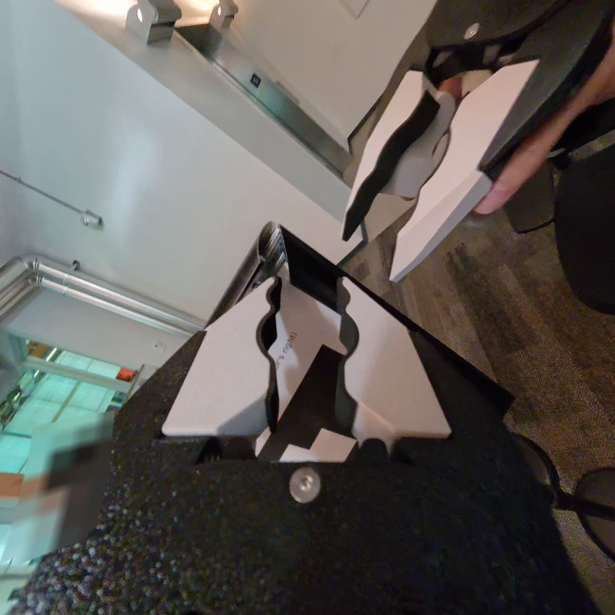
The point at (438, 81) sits 0.150 metres from the camera.
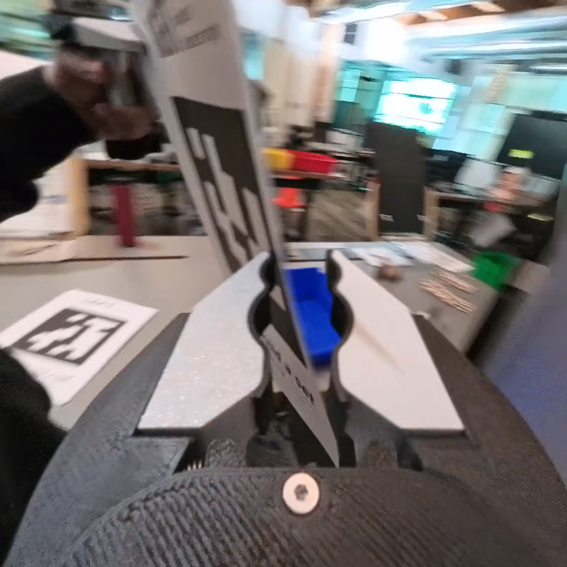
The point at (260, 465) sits 0.775 metres from the camera.
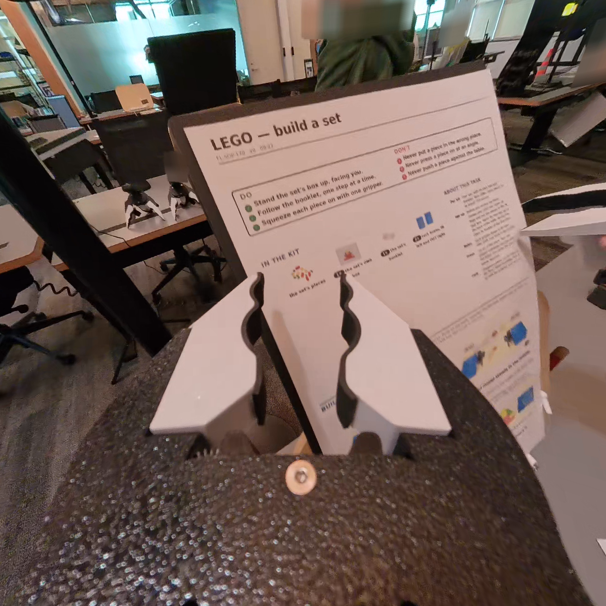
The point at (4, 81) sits 3.677 metres from the camera.
